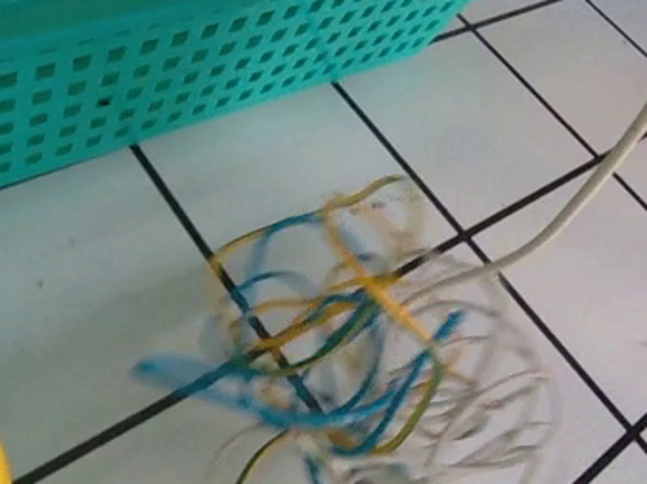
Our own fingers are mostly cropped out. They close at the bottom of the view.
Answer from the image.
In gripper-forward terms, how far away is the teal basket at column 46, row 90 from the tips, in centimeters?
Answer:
14.3 cm.
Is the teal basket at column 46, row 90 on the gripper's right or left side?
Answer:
I'm going with left.
